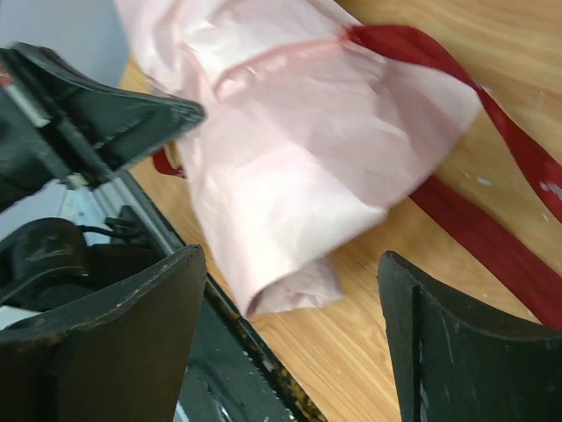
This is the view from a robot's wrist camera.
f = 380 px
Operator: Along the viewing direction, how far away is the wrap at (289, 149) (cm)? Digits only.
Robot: 20.3
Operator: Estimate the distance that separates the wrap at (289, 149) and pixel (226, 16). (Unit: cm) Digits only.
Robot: 11.8
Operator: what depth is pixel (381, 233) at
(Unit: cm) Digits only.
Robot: 26.6
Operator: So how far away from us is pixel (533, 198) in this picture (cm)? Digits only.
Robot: 20.2
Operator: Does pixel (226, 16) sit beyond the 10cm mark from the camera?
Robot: yes
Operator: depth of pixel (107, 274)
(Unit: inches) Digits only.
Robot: 16.1
